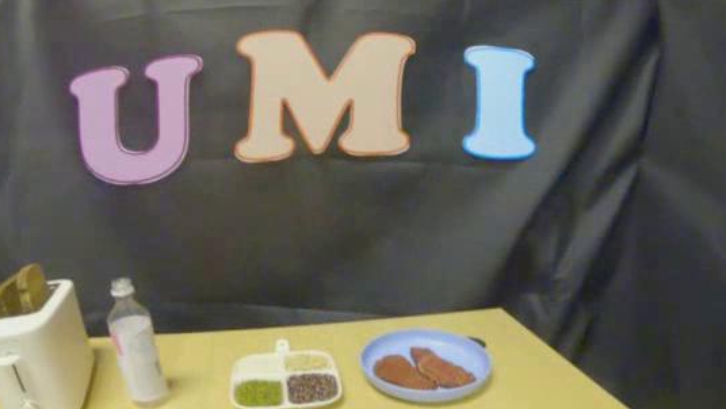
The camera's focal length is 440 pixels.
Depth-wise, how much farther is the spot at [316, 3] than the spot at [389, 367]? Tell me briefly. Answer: 256 mm farther.
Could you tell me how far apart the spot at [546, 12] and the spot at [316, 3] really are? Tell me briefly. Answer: ~561 mm
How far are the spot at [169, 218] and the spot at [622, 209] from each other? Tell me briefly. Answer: They're about 1104 mm apart.
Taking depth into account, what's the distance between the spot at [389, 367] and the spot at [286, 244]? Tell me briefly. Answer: Estimated: 410 mm.
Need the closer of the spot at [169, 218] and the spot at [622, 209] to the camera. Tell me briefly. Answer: The spot at [169, 218] is the nearer one.
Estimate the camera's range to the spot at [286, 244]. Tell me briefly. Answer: Its depth is about 937 mm.
